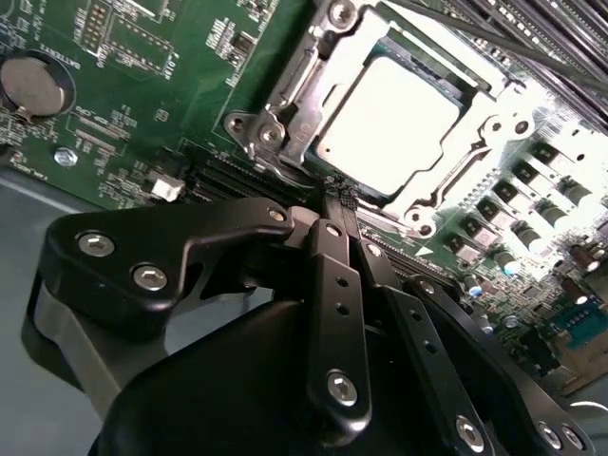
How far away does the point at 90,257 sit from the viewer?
6.9 cm

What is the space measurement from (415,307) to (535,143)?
9.8cm

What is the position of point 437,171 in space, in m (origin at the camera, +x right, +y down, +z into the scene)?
(0.053, -0.022, 0.148)

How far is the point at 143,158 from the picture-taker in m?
0.149

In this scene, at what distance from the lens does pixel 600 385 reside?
18.4 cm

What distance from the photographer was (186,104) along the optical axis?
13.8cm

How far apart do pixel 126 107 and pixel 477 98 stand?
127 mm

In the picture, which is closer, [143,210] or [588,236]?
[143,210]

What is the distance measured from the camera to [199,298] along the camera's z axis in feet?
0.324

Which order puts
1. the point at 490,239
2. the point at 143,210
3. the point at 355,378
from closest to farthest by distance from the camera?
the point at 355,378
the point at 143,210
the point at 490,239

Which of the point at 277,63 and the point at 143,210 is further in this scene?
the point at 277,63

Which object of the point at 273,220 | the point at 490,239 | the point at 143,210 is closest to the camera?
the point at 143,210

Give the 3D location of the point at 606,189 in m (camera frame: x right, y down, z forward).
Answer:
(0.132, -0.016, 0.162)

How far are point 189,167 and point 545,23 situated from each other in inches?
5.13

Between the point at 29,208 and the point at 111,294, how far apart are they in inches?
4.24

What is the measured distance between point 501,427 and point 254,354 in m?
0.059

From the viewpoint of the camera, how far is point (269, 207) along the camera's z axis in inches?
4.50

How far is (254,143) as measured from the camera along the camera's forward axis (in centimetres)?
14.2

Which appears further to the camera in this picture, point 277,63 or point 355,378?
point 277,63

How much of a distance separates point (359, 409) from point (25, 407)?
0.889 feet

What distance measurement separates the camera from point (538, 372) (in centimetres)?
20.0

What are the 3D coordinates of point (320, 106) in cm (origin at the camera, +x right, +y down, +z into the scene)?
(0.6, -4.2, 13.2)

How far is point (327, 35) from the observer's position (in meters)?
0.121
